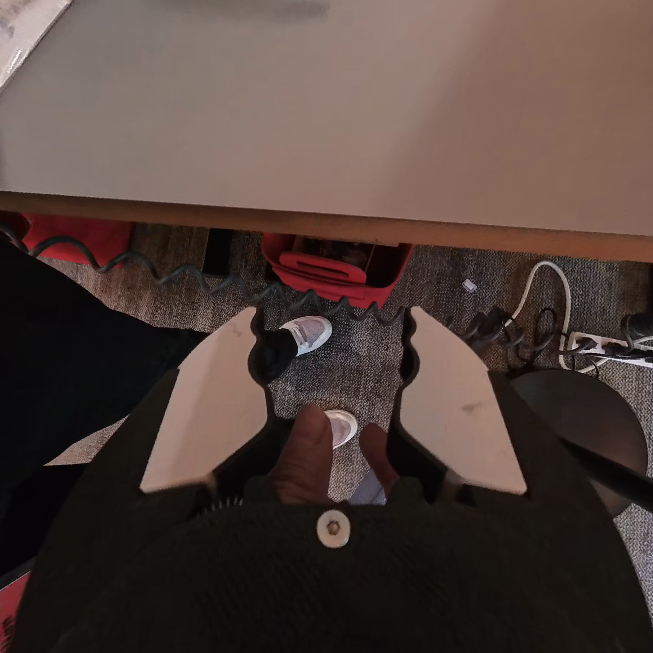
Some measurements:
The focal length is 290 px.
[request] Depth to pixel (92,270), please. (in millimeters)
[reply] Estimated at 978 millimeters.
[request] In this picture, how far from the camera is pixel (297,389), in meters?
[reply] Pixel (297,389) sits about 0.858 meters away.
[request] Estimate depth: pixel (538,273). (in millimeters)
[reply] I'd estimate 779 millimeters.
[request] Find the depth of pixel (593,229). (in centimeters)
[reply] 13.5 centimeters.
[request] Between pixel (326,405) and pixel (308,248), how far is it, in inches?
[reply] approx 17.6 inches
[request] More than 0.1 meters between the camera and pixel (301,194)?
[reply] Yes.
